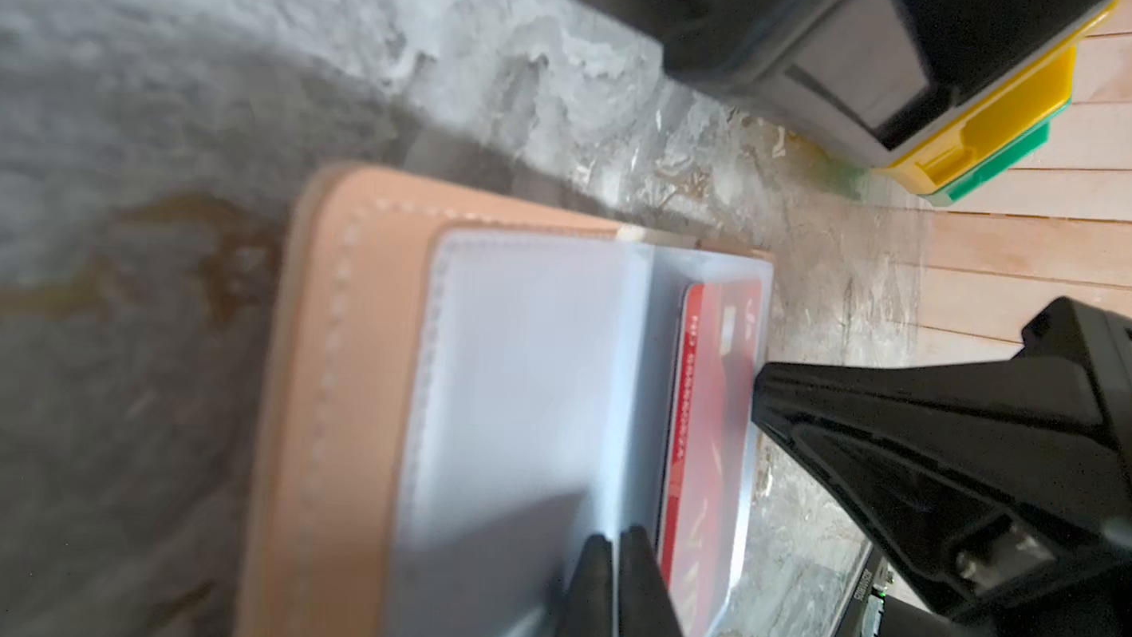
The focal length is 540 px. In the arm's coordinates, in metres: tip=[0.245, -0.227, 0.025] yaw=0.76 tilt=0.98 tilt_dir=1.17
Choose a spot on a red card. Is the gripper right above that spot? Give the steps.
Red card: pixel (719, 343)
Spot straight below the gripper: (549, 534)
Error right in the picture ≈ 0.047 m
Error up in the picture ≈ 0.026 m
Picture right, in the arm's axes = (cos(yaw), sin(yaw)) = (cos(0.76), sin(0.76)) = (0.725, 0.689)
Picture up, in the arm's axes = (-sin(yaw), cos(yaw)) = (-0.689, 0.725)
Move = error right × picture right + error up × picture up = 0.047 × (0.725, 0.689) + 0.026 × (-0.689, 0.725) = (0.016, 0.051) m
Goal = tip + move = (0.245, -0.227) + (0.016, 0.051) = (0.261, -0.176) m
Length of the move = √(0.016² + 0.051²) = 0.053 m
Lined up (within 0.02 m)? 0.053 ≥ 0.02, so no
